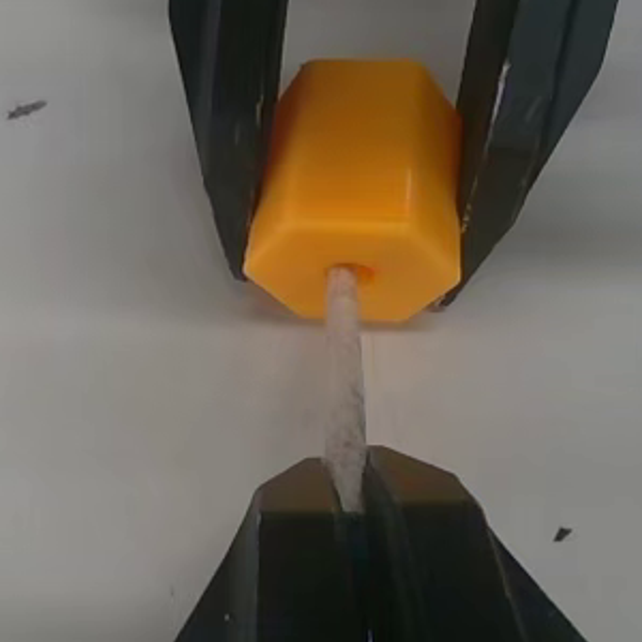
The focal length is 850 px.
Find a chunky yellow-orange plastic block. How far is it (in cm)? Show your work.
Pixel: (360, 180)
Edges: (262, 191), (454, 191)
Apparent size = 454 - 262 = 192 px
Physical size ~ 2.8 cm
Depth = focal length * physical size / apparent size = 850 * 2.8 / 192 = 12.4 cm
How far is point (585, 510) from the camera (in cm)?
12.5
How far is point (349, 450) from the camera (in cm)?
9.9
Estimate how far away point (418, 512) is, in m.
0.076
